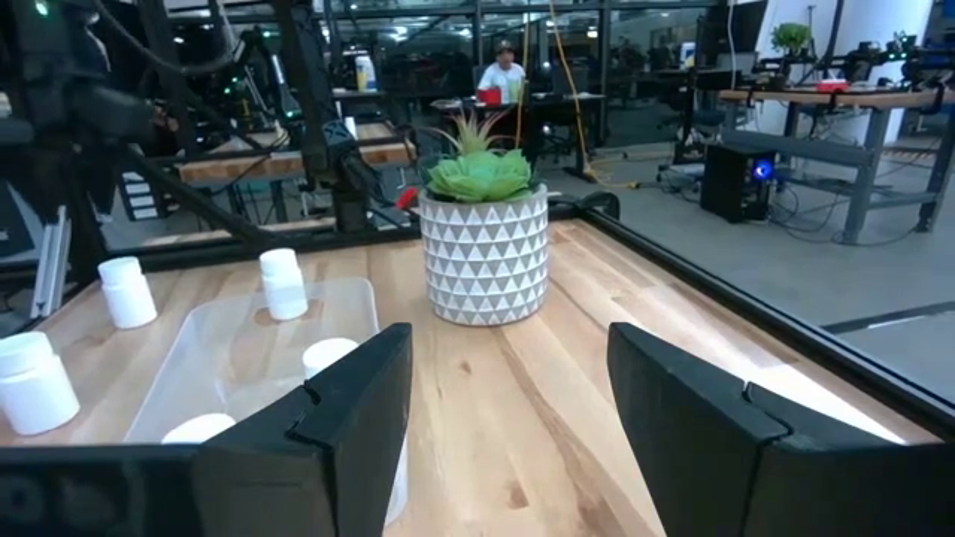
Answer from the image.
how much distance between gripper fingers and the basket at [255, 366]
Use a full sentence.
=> The distance separating the basket at [255, 366] from the fingertips is 39.6 cm.
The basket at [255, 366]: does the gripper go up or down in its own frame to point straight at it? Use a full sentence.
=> To aim directly at the basket at [255, 366], the end effector must shift, in its own frame, down.
